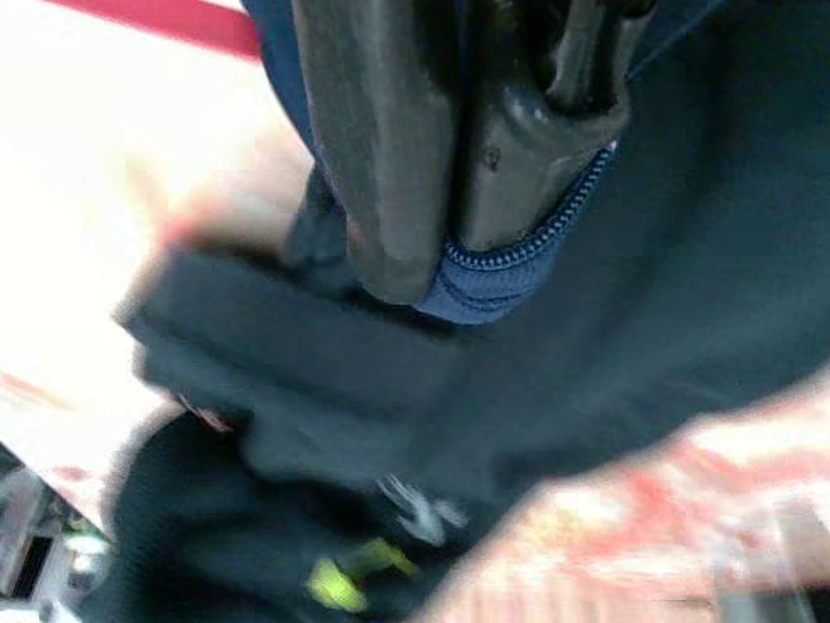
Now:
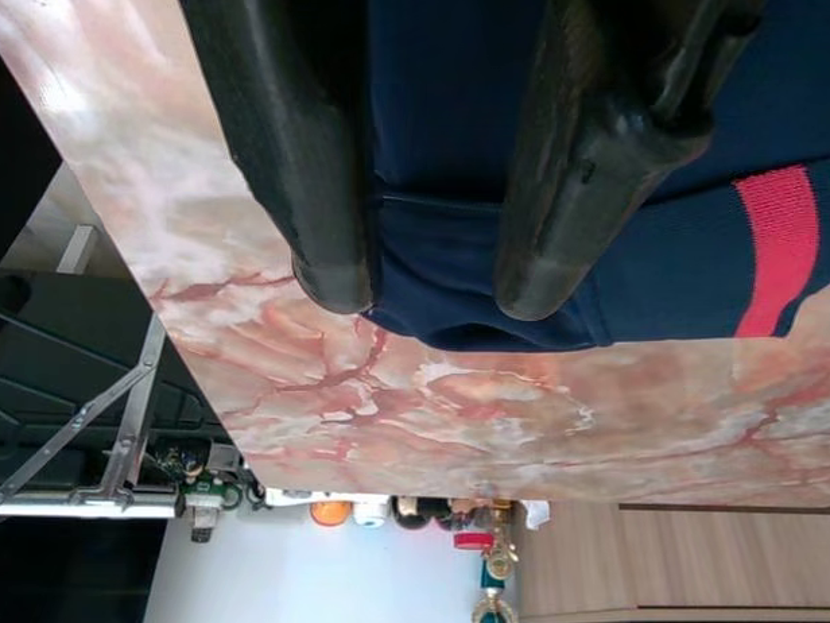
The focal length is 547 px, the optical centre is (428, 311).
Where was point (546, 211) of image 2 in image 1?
on the gripper
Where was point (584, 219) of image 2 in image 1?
on the gripper
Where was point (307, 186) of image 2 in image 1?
on the gripper
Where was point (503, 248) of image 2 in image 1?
on the gripper
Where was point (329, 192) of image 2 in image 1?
on the gripper
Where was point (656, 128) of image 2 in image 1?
on the gripper
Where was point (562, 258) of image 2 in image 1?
on the gripper
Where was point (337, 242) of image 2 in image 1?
on the gripper
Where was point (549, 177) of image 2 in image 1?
on the gripper
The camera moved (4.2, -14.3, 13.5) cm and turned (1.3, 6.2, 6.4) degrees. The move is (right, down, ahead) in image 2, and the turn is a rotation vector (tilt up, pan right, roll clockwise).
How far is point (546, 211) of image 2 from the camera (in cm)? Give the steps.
Same point in image 1: it moves with the camera, so can't triangulate
Estimated depth ≈ 6.9 cm
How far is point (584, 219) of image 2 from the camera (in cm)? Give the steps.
Same point in image 1: it moves with the camera, so can't triangulate
Estimated depth ≈ 6.7 cm
